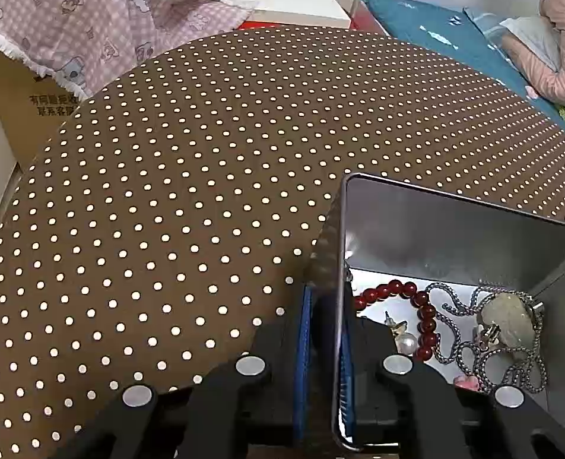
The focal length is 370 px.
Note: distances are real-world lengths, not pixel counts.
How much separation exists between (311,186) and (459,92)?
0.740 feet

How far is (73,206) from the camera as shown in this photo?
0.178 m

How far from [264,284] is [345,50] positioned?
26.4cm

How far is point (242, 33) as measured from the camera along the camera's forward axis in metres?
0.315

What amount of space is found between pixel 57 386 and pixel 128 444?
10.4 centimetres

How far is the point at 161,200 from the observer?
19.1 centimetres

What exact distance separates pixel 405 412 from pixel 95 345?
0.432ft

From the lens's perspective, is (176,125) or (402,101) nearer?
(176,125)

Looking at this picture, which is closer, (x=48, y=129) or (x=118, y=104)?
(x=118, y=104)

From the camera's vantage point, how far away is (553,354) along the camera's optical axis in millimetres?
152

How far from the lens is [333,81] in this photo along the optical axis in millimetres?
288

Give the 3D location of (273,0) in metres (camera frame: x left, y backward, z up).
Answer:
(0.051, -1.142, 0.831)

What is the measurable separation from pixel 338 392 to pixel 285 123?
0.198 meters

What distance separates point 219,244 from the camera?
0.181 meters

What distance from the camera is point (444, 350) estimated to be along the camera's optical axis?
0.162m

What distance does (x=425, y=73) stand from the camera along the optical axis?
1.092 feet

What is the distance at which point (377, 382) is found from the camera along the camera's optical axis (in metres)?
0.074

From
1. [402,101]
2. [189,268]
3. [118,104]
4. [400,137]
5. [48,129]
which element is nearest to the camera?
[189,268]

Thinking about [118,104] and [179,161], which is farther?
[118,104]

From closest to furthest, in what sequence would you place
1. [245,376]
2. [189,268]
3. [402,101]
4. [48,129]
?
[245,376] → [189,268] → [402,101] → [48,129]

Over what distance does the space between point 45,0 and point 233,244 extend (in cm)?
75.1

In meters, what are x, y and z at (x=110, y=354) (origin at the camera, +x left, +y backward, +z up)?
(0.076, -0.140, -0.055)

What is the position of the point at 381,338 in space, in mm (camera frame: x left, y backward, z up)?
(-24, -86, -28)
